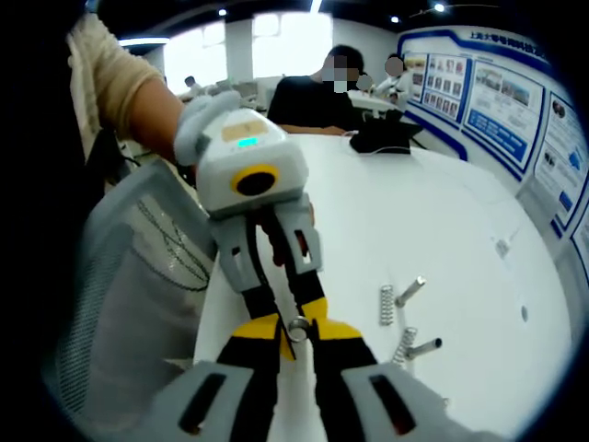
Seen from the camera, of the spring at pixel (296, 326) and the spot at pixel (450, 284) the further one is the spot at pixel (450, 284).
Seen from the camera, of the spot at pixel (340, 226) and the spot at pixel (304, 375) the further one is the spot at pixel (340, 226).
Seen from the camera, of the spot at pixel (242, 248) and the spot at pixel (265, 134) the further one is the spot at pixel (242, 248).
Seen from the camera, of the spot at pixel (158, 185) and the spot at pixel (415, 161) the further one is the spot at pixel (415, 161).
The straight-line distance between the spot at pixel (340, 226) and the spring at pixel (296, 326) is 0.215 metres.
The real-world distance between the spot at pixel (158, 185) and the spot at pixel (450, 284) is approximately 0.446 metres.
